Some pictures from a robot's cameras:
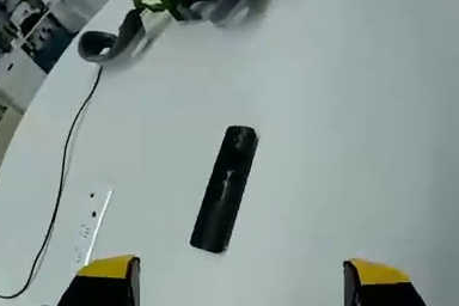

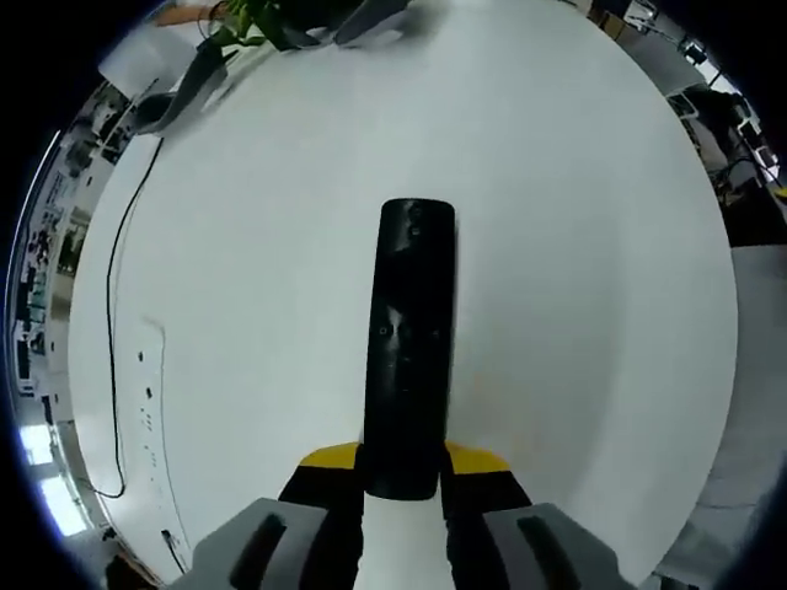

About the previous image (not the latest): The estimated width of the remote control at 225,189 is 0.041 m.
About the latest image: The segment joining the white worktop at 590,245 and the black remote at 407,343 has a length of 0.130 m.
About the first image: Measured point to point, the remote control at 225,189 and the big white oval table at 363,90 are 0.212 m apart.
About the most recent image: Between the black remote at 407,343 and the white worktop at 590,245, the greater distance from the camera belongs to the white worktop.
